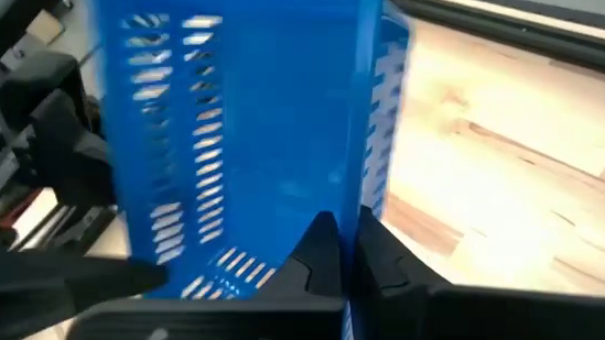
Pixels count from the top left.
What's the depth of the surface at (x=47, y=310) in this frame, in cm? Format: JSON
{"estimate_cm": 13.6}
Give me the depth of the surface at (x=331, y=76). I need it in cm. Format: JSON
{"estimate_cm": 14.6}
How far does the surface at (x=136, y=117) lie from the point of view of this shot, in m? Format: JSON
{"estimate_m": 0.148}
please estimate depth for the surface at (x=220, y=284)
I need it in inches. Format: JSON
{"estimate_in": 7.2}
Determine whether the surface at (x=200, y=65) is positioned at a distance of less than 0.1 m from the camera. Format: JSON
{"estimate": false}
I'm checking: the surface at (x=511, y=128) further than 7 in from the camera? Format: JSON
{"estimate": true}
